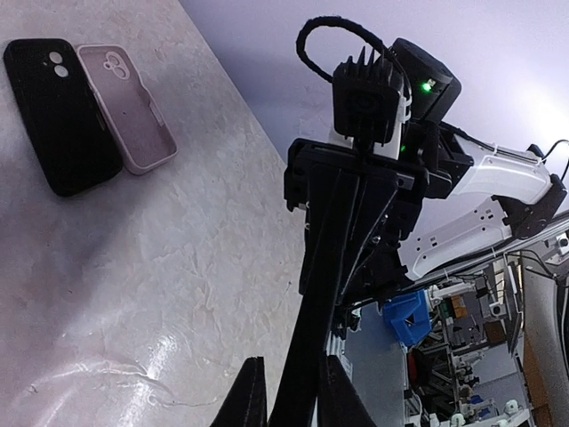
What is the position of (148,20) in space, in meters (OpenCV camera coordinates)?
(-0.200, -0.281, 0.367)

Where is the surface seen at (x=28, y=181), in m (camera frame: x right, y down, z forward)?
(-0.184, -0.023, 0.172)

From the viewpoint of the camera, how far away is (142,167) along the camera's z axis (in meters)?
0.268

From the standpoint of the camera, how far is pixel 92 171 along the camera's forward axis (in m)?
0.222

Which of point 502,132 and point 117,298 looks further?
point 502,132

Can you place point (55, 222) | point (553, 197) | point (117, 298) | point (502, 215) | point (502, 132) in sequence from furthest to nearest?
point (502, 132) > point (502, 215) > point (553, 197) > point (117, 298) > point (55, 222)

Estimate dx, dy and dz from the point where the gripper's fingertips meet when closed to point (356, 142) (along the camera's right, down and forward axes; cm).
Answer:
(4.5, -9.7, 10.4)

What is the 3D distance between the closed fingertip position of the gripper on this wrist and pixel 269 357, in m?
0.279

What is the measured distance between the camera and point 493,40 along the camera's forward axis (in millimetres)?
465

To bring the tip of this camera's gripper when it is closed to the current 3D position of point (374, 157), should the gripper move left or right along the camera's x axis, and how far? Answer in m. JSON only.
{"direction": "right", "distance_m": 0.059}

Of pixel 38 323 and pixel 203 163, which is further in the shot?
pixel 203 163

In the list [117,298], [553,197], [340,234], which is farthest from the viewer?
[553,197]

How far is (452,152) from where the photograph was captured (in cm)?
30.2

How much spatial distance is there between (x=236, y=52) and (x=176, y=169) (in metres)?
0.377

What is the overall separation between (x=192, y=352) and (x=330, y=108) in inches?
20.80

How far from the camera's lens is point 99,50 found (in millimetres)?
263

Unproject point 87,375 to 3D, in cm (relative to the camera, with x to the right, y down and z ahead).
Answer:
(-13.3, 10.8, 16.2)

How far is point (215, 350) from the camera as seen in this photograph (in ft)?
0.912

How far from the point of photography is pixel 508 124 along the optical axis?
0.548m

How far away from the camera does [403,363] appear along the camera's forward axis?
34.27 inches

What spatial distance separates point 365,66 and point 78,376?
0.253m

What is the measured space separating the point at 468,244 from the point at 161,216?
0.481 meters

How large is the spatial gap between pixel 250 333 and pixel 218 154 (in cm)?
23.6

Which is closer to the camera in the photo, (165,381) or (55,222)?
(55,222)

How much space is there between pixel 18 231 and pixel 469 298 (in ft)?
13.732

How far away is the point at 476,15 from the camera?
44.8 cm

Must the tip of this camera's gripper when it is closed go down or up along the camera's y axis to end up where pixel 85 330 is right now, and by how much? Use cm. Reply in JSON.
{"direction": "down", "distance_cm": 2.9}
